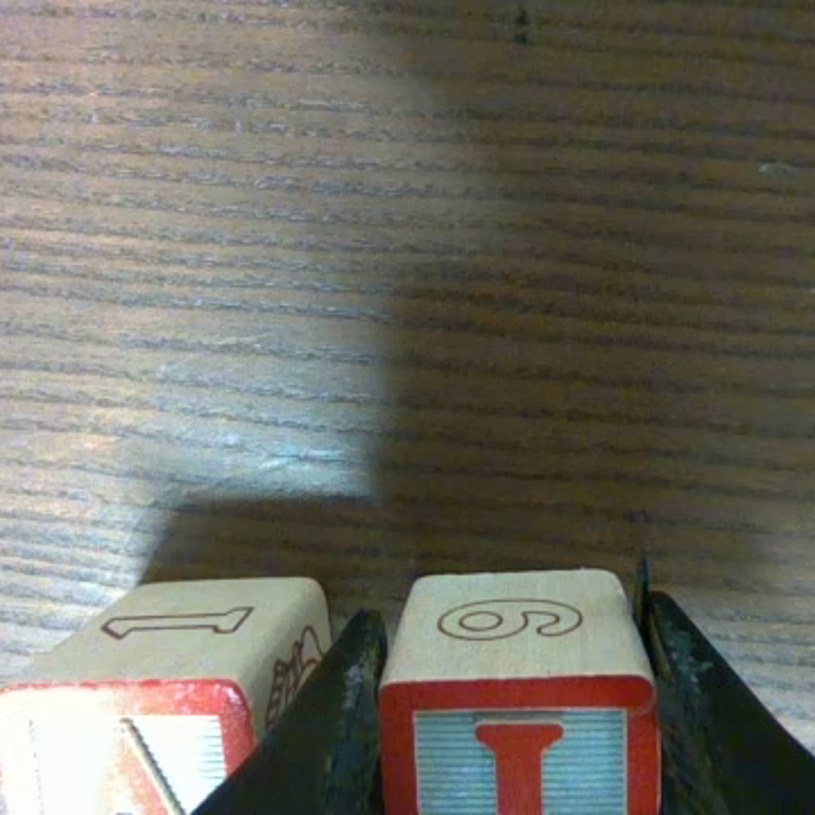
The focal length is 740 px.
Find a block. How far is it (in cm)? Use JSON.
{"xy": [517, 691], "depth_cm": 7.6}
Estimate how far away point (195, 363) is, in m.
0.10
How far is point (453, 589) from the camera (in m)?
0.10
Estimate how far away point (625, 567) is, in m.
0.11
